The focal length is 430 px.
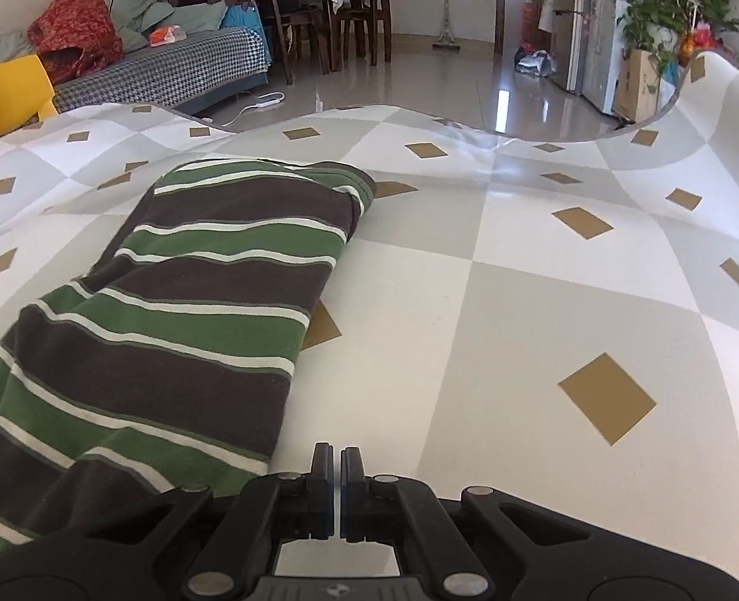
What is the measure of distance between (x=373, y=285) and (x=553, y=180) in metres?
0.340

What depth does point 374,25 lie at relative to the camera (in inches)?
102.01

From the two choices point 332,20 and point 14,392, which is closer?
point 14,392

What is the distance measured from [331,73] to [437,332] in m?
2.688

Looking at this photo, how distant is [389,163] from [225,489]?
1.373ft

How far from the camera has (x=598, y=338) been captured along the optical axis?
22.8cm

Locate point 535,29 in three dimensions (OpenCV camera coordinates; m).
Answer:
(1.495, -2.441, 3.116)

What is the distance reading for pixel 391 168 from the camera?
0.477m

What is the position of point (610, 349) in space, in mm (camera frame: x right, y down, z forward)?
(138, 24, 220)

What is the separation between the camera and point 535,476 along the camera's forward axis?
0.538 feet

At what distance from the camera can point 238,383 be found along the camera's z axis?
0.184m

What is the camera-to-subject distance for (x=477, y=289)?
26.3cm

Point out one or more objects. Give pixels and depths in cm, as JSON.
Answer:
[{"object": "sofa", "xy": [171, 60], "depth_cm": 132.6}, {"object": "yellow chair", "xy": [7, 98], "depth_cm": 67.2}]

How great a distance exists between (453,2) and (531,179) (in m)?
4.493

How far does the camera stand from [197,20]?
5.546 ft

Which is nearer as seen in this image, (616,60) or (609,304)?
(609,304)

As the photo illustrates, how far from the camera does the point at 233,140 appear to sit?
555mm

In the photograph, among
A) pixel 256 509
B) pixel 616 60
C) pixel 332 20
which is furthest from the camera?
pixel 332 20
